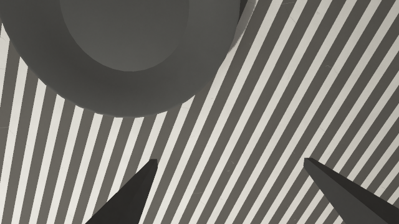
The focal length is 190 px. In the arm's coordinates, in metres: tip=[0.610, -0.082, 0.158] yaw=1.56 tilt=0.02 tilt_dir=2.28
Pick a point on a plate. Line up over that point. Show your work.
Plate: at (122, 49)
Where the gripper would land: (215, 109)
Offset right in the picture ≈ -0.106 m
Offset up in the picture ≈ 0.074 m
Picture right, in the arm's axes = (cos(yaw), sin(yaw)) = (cos(1.56), sin(1.56)) = (0.011, 1.000)
Picture up, in the arm's axes = (-sin(yaw), cos(yaw)) = (-1.000, 0.011)
Move = offset right × picture right + offset up × picture up = -0.106 × (0.011, 1.000) + 0.074 × (-1.000, 0.011) = (-0.075, -0.105) m
Goal = tip + move = (0.610, -0.082) + (-0.075, -0.105) = (0.535, -0.187) m
Length of the move = √((-0.075)² + (-0.105)²) = 0.129 m
Lined up before moving (within 0.02 m)? 0.129 ≥ 0.02, so no
